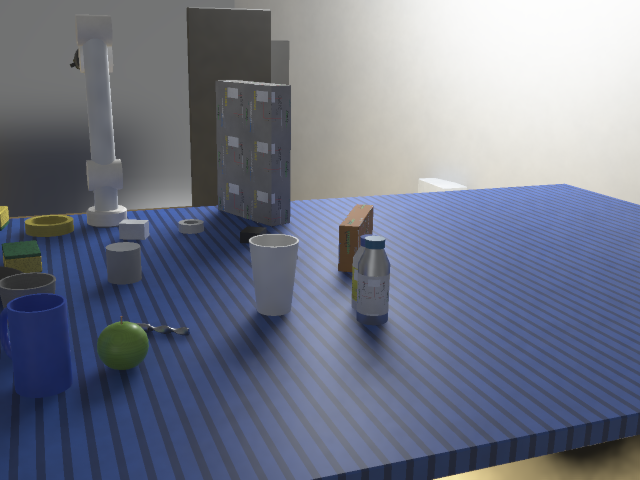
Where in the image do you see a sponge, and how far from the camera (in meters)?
[22, 256], 1.293 meters

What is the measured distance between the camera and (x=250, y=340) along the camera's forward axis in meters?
1.039

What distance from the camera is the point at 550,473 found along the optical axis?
237.8cm

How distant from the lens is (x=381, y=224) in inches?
66.87

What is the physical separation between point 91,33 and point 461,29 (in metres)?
3.046

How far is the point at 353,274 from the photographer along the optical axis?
1.156 m

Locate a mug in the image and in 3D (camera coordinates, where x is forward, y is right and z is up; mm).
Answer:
(38, 344), at (848, -324, -120)

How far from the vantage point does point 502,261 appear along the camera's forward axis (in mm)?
1432

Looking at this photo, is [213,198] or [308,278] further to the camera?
[213,198]

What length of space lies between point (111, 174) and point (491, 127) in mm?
2944

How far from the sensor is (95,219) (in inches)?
63.63

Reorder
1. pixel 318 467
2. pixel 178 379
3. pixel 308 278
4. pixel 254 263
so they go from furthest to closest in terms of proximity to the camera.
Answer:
pixel 308 278 → pixel 254 263 → pixel 178 379 → pixel 318 467

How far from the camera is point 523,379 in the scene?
935 millimetres

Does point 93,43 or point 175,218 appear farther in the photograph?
point 175,218

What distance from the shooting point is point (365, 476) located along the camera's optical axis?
73.5 centimetres

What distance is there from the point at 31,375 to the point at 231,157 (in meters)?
0.952

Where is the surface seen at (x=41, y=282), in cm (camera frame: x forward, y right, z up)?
(103.1, -39.0, -6.0)

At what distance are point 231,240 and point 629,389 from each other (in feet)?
2.851

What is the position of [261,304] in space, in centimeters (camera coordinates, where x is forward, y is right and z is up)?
(113.2, -9.0, -9.9)
